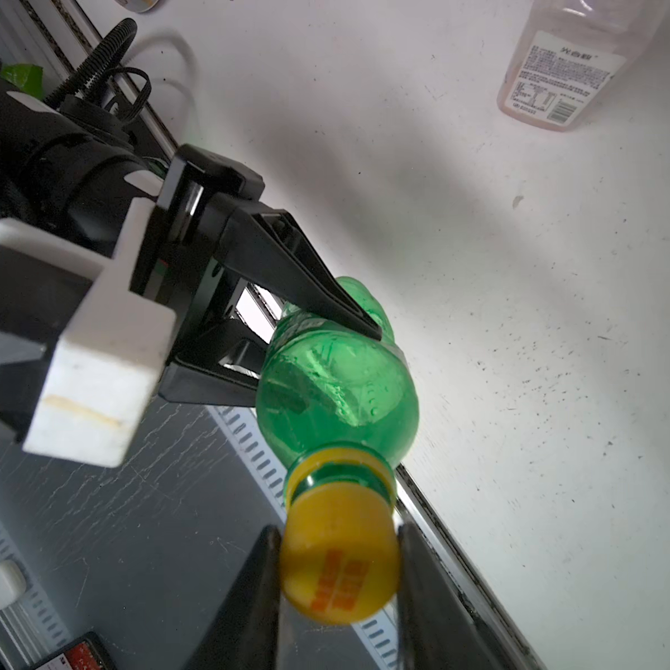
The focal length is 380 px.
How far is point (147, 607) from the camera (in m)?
0.443
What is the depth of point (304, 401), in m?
0.134
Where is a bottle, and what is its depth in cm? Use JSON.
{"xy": [336, 394], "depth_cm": 13.4}
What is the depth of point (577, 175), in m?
0.313
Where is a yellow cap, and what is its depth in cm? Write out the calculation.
Location: (340, 559)
Edges: (283, 535), (396, 535)
Size in the image = 396 - 283 = 113 px
Actual size ≈ 2.6 cm
Depth = focal length * actual size / size in the image = 380 * 2.6 / 113 = 8.7 cm
